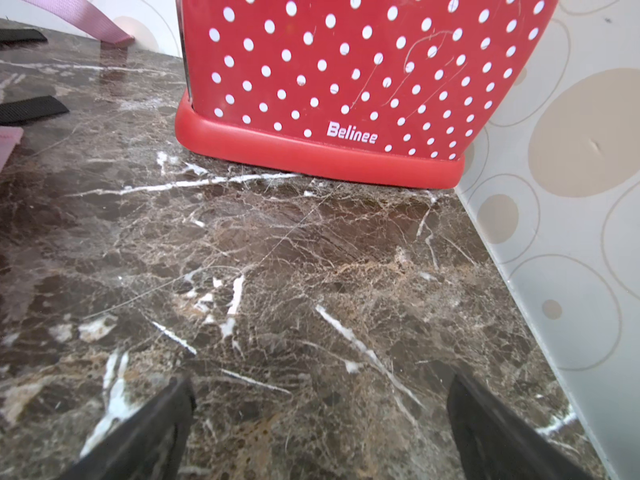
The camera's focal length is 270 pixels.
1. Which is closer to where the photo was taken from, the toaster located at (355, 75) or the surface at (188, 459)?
surface at (188, 459)
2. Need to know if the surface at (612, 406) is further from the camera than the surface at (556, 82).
No.
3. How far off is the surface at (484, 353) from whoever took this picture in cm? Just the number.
19.8
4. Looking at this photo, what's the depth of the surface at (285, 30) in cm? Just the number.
16.6
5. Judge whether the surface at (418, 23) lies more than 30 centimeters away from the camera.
No.
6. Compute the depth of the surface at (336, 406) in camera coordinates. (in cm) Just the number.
15.4
